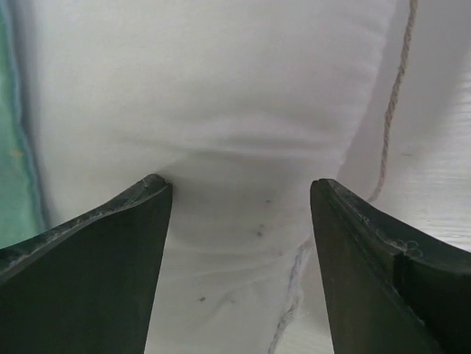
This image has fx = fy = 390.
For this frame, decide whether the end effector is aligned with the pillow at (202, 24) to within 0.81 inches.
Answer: nope
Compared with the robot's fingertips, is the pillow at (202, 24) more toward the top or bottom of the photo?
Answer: top
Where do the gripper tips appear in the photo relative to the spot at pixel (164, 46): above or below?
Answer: below
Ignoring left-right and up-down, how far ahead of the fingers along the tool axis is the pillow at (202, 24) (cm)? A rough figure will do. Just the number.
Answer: 4
